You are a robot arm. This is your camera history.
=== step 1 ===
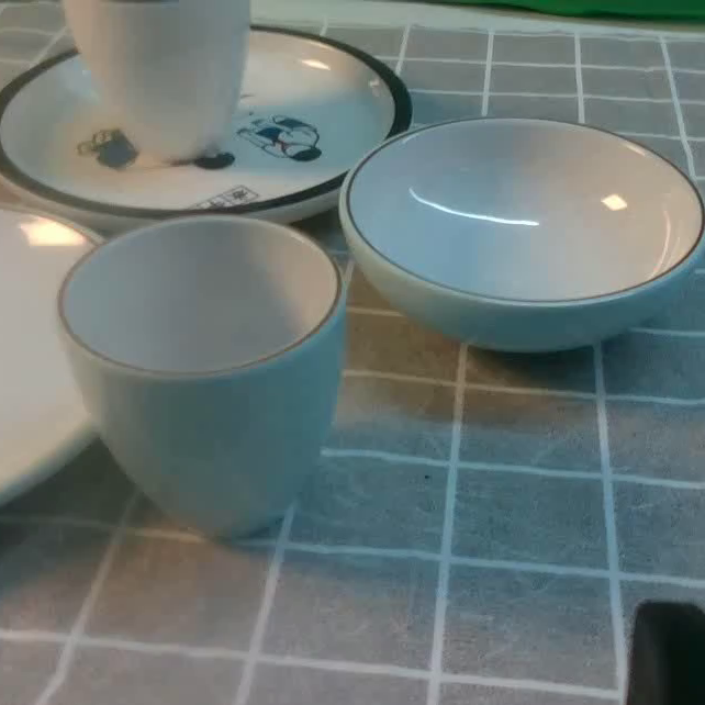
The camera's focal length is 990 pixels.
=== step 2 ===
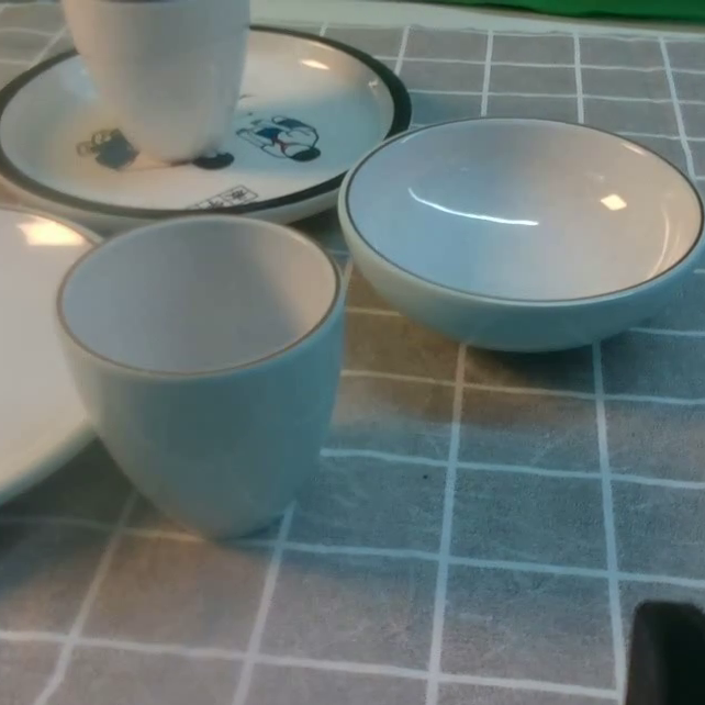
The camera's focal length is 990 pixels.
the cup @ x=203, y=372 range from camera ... 0.229 m
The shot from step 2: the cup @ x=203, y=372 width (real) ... 0.066 m
